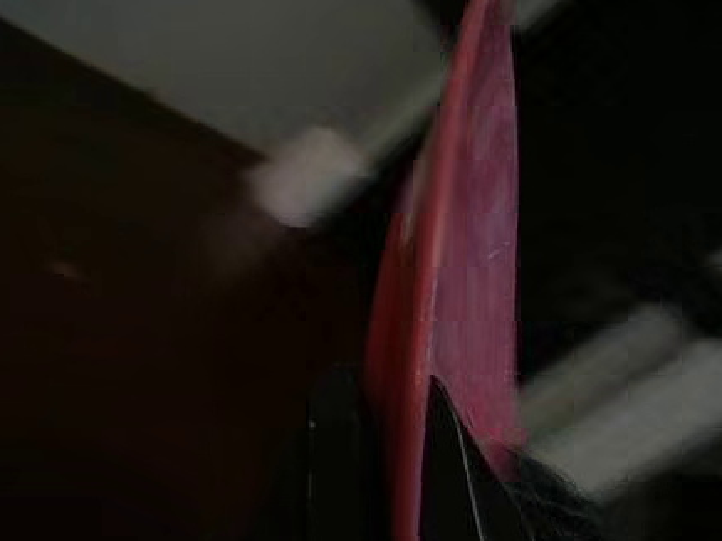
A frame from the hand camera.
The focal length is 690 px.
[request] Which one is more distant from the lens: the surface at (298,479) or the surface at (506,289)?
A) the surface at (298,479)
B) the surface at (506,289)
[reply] B) the surface at (506,289)
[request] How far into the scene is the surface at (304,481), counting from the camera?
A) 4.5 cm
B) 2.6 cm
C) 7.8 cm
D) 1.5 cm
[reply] C) 7.8 cm
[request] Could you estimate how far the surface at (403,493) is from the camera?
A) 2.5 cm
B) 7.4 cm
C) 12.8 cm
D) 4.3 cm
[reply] B) 7.4 cm
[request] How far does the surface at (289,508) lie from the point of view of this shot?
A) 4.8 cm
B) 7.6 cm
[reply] B) 7.6 cm
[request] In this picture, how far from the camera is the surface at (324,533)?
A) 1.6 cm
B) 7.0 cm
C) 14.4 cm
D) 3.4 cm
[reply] B) 7.0 cm
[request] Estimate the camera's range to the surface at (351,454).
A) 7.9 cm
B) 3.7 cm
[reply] A) 7.9 cm
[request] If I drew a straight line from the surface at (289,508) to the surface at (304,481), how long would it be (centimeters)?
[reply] 0.4 cm
